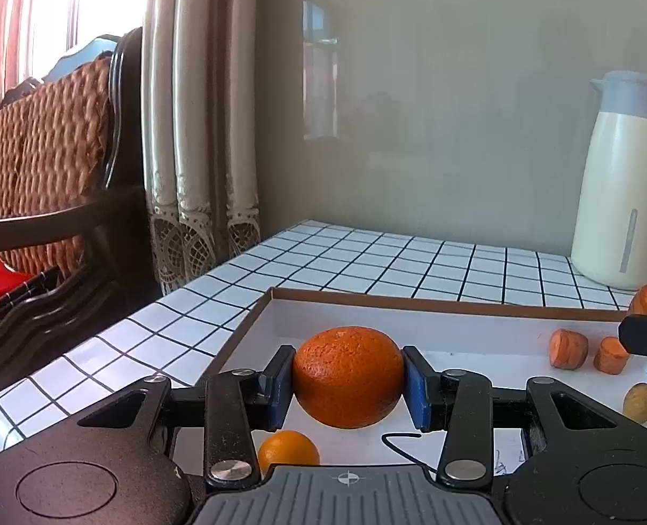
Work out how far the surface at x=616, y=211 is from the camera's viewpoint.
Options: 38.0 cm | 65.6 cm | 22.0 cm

38.0 cm

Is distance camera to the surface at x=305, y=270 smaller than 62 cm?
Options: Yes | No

Yes

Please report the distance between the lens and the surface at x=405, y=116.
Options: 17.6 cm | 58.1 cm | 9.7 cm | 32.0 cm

58.1 cm

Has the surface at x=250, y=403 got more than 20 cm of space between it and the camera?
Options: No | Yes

No

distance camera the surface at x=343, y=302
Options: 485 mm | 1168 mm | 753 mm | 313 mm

313 mm

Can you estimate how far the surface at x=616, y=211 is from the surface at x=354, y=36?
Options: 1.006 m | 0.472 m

0.472 m

